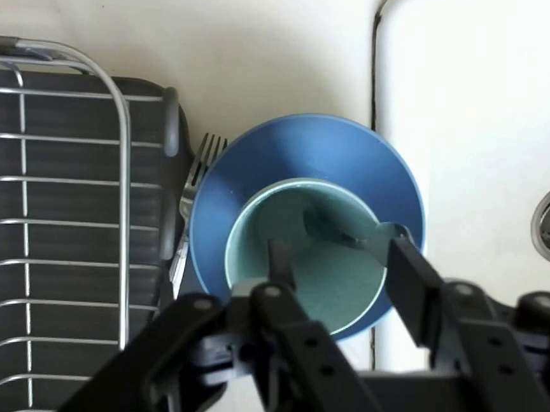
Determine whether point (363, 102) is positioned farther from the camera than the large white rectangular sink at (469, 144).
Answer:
no
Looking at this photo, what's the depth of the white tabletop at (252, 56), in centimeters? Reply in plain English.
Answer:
Maybe 38.2 centimeters.
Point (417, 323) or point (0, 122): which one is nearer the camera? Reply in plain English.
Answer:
Should be point (417, 323).
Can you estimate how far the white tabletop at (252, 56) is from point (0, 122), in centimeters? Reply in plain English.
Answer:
Just about 19.6 centimeters.
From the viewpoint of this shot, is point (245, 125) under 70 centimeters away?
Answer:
yes
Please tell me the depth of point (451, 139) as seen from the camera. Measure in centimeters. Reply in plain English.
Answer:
58.4 centimeters from the camera.
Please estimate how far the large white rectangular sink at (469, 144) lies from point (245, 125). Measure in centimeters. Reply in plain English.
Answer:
It's about 33.1 centimeters.
